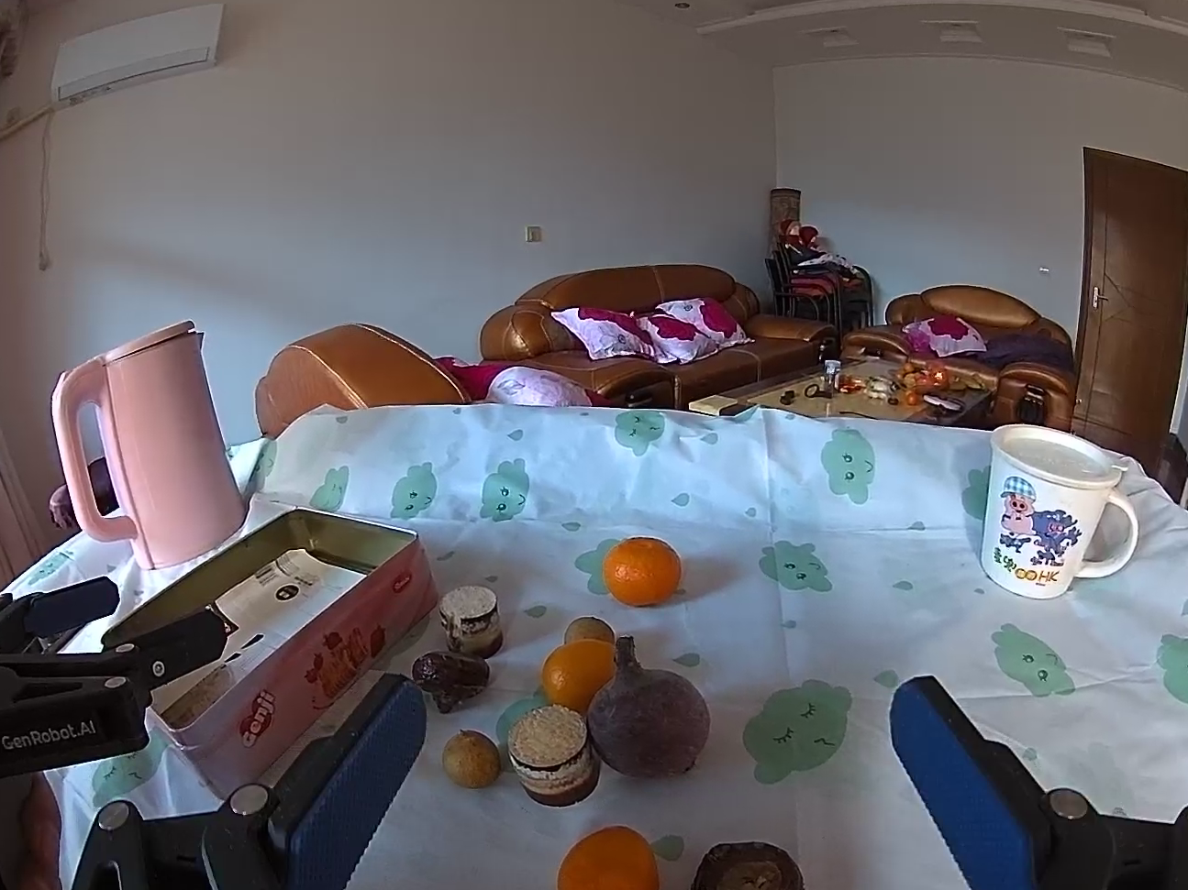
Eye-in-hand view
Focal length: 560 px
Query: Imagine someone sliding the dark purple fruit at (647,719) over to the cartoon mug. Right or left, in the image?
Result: right
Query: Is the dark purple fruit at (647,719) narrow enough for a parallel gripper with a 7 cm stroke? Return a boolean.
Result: true
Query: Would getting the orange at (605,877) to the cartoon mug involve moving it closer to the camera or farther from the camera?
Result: farther
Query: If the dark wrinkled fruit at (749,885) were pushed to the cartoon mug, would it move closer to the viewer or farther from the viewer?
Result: farther
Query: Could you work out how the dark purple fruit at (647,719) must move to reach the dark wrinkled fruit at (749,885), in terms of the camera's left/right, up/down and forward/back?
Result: right 3 cm, down 4 cm and back 5 cm
